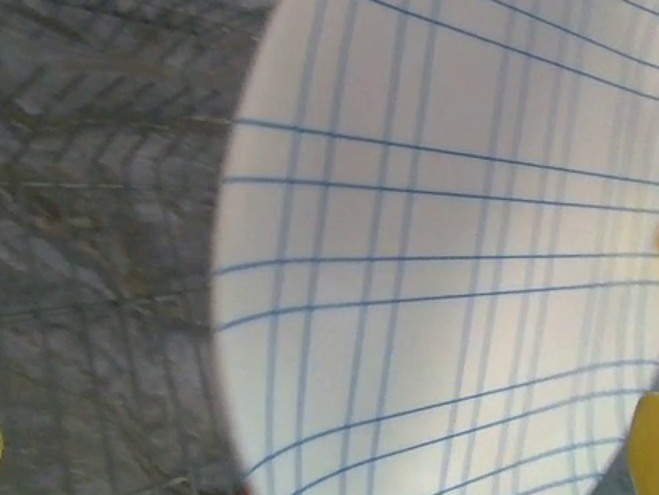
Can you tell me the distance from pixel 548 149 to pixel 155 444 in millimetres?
313

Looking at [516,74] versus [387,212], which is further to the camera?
[516,74]

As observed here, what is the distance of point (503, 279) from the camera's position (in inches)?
8.58

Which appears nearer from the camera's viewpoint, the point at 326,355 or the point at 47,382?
the point at 326,355

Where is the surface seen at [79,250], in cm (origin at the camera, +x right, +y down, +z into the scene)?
(-16.6, 0.2, 41.5)

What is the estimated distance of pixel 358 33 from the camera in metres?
0.15

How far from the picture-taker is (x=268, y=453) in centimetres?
15.7

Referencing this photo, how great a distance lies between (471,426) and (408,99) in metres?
0.11

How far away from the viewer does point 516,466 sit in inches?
9.36

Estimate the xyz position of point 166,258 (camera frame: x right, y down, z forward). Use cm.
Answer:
(-12.0, 0.8, 46.4)

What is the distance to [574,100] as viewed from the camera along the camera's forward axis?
0.734 ft

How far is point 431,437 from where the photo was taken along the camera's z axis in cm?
20.5

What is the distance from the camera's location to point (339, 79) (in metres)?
0.15

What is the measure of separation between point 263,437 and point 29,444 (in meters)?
0.26

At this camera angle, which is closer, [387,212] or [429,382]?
[387,212]

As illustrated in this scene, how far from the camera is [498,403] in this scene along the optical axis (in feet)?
0.75

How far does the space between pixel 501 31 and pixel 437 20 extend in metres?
0.03

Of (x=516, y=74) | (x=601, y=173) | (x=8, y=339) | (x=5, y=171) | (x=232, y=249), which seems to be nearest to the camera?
(x=232, y=249)

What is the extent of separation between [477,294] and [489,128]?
0.05 meters

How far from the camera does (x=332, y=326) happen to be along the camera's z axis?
16.8 cm

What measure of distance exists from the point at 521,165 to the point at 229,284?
11.6cm

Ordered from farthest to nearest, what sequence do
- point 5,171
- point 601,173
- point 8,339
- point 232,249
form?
point 5,171 → point 8,339 → point 601,173 → point 232,249

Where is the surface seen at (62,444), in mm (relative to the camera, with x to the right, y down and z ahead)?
(-155, 114, 370)
